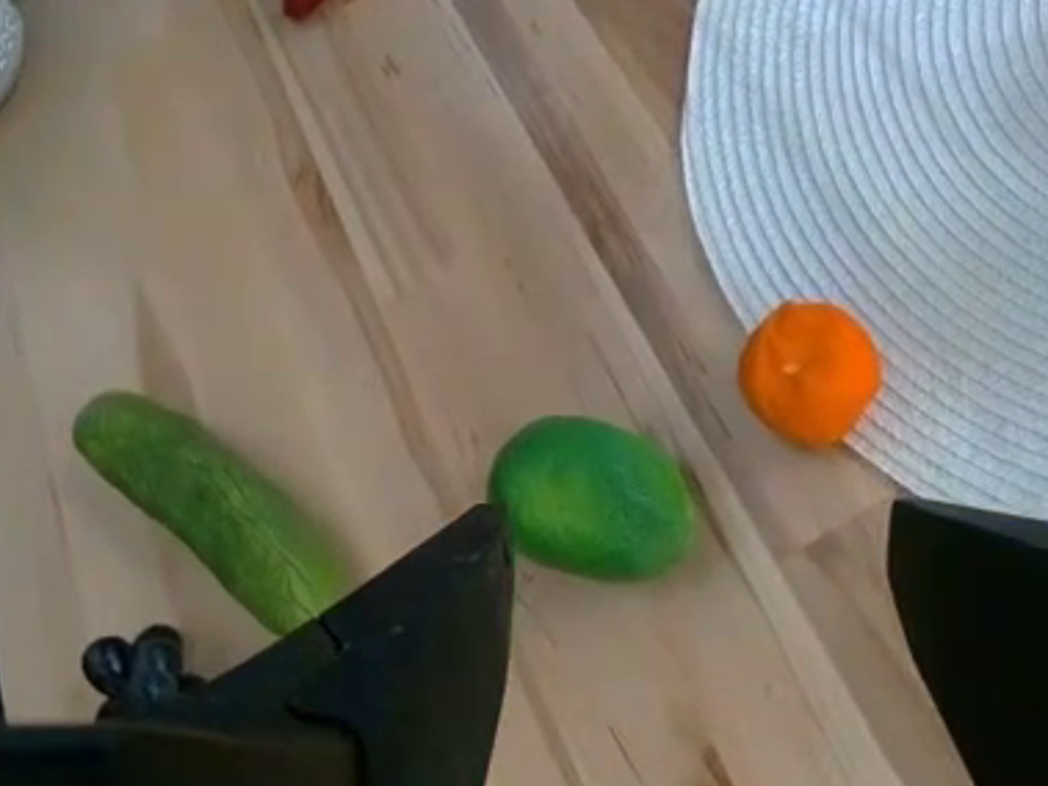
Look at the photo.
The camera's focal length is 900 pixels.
1. Set the gripper width for the orange @ [806, 375]: how wide is it?
[1] 0.022 m
[2] 0.041 m
[3] 0.076 m
2
2. Set the gripper width for the green lime @ [593, 499]: how wide is it?
[1] 0.017 m
[2] 0.064 m
[3] 0.033 m
2
